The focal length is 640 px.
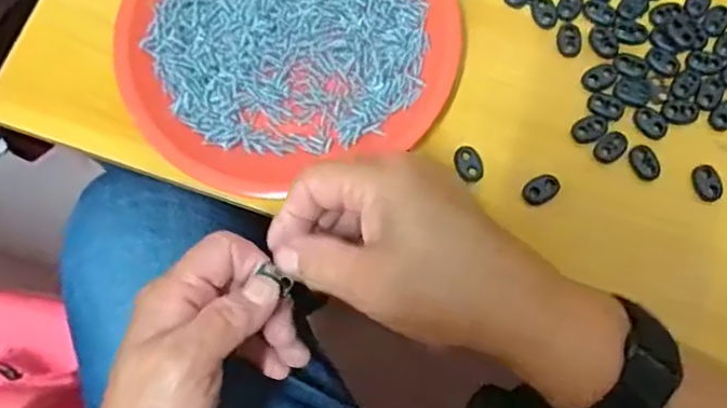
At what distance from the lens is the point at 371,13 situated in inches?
15.37

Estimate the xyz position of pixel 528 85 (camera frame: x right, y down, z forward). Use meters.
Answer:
(0.101, -0.072, 0.384)

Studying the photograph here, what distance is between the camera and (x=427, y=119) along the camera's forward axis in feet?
1.18

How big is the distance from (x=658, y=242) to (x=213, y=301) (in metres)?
0.25

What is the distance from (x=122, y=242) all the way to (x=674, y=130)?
1.074 ft

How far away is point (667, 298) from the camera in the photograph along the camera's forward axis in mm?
352

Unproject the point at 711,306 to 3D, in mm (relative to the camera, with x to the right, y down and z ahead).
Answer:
(195, 57, 346)

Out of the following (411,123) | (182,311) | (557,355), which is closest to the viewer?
(557,355)

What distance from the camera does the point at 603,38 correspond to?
38.4cm

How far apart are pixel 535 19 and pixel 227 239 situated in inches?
9.09

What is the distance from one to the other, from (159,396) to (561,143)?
0.25 meters

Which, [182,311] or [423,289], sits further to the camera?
[182,311]

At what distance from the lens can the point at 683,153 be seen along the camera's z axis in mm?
363

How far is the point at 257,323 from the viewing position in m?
0.29

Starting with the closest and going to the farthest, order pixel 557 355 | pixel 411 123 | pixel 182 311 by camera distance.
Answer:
pixel 557 355 < pixel 182 311 < pixel 411 123

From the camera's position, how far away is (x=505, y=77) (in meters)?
0.39

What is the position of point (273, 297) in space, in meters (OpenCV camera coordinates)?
(-0.041, 0.043, 0.299)

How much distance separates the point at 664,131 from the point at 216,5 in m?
0.28

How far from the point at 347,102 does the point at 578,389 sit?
0.696ft

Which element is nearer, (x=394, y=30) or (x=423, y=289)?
(x=423, y=289)

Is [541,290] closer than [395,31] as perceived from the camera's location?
Yes

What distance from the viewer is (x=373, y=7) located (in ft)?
1.28

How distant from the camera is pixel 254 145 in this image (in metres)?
0.38
